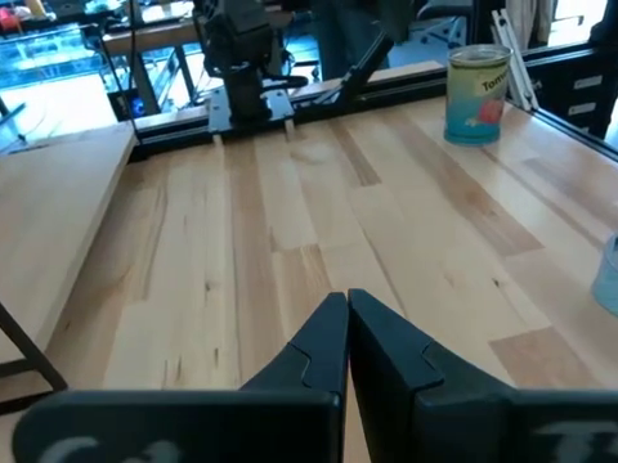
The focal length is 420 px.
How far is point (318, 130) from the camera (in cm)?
61.0
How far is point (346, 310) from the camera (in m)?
0.09
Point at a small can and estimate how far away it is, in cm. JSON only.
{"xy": [479, 62], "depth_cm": 44.7}
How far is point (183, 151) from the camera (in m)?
0.61
